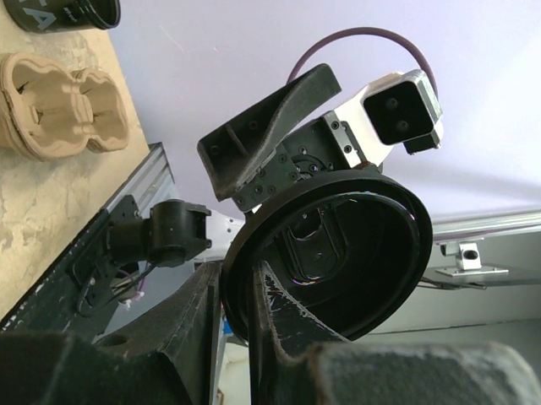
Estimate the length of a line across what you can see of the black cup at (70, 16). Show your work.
Physical span ≈ 11.9 cm
Endpoints: (11, 16), (119, 16)
Span in pixels = 119 - 11 = 108 px
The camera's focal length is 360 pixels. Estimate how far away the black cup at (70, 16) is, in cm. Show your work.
Distance from the camera = focal length × physical span / span in pixels = 360 × 11.9 / 108 = 39.7 cm
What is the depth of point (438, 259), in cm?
94.5
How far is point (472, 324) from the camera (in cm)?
338.4
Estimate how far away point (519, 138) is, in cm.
72.2
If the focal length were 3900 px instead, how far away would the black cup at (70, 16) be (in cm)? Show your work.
Distance from the camera = focal length × physical span / span in pixels = 3900 × 11.9 / 108 = 429.7 cm
